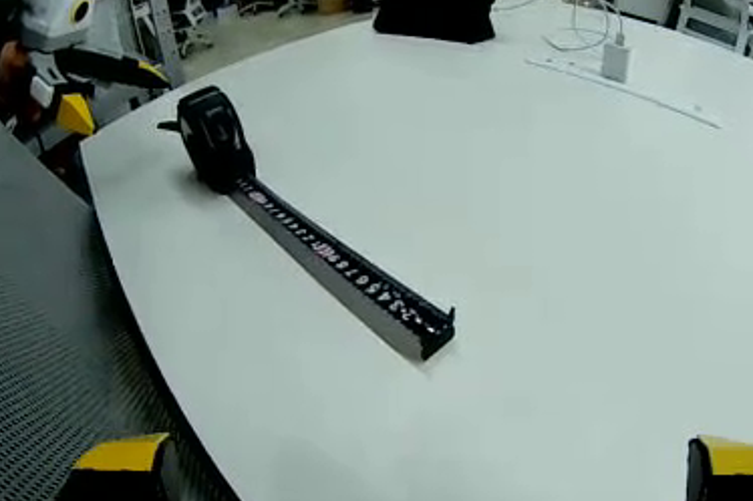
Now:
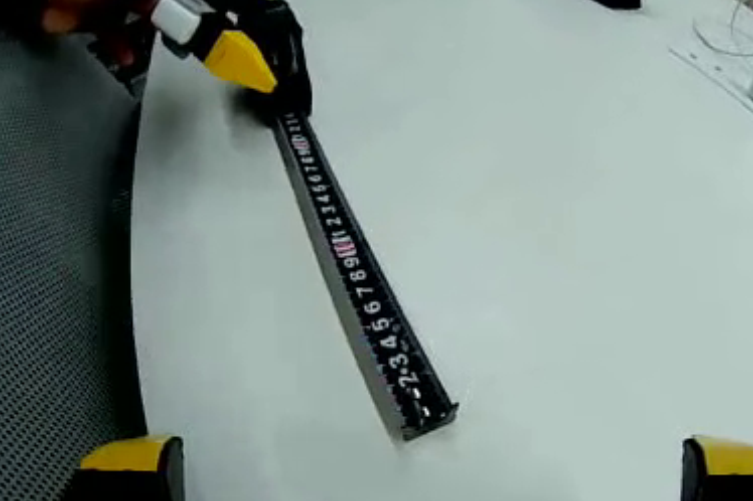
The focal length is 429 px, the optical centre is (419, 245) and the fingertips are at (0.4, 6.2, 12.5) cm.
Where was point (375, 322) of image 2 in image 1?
[368, 288]
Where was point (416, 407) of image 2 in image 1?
[423, 329]
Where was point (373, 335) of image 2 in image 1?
[370, 296]
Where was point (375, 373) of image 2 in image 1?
[380, 324]
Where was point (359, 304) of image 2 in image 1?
[351, 280]
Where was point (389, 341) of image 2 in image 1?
[384, 296]
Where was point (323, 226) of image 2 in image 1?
[301, 242]
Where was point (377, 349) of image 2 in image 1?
[378, 303]
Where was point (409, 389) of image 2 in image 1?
[412, 320]
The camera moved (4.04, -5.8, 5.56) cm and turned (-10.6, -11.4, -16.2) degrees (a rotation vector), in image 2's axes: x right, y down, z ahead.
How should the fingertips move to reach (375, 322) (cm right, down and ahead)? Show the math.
Match in image 1: (368, 288)
Lens distortion: small
Corrected for the turn = (368, 288) rotated by (10.6, 11.4, 16.2) degrees = (454, 205)
Disparity in y = 205 - 322 = -117 px
Pixels from centre = 205 - 245 = -40 px
Depth = (focal length · move down - pixels from centre · move ahead) / disparity = (429 · (-5.8) - (-40) · 5.56) / (-117) = (-2488.2 - (-222.4)) / (-117) = -2265.8 / (-117) = 19.4 cm
Right of the camera = (x - centre x) · depth / focal length = (375 - 419) · 19.4 / 429 = -2.0 cm
Down from the camera = (y - centre y) · depth / focal length = (322 - 245) · 19.4 / 429 = 3.5 cm
Offset = (right, down, depth) - fingertips = (-2.0, 3.5, 19.4) - (0.4, 6.2, 12.5) = (-2.4, -2.7, 6.9) cm
Between the fingers? no
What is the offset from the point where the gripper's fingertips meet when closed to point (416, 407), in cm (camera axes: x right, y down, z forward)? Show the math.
Match in image 1: (423, 329)
Lens distortion: small
Corrected for the turn = (423, 329) rotated by (10.6, 11.4, 16.2) degrees = (495, 260)
Disparity in y = 260 - 407 = -147 px
Pixels from centre = 260 - 245 = 15 px
Depth = (focal length · move down - pixels from centre · move ahead) / disparity = (429 · (-5.8) - 15 · 5.56) / (-147) = (-2488.2 - 83.4) / (-147) = -2571.6 / (-147) = 17.5 cm
Right of the camera ≈ -0.1 cm
Down from the camera ≈ 7.0 cm
Offset = (right, down, depth) - fingertips = (-0.1, 7.0, 17.5) - (0.4, 6.2, 12.5) = (-0.5, 0.8, 5.0) cm
Between the fingers? no
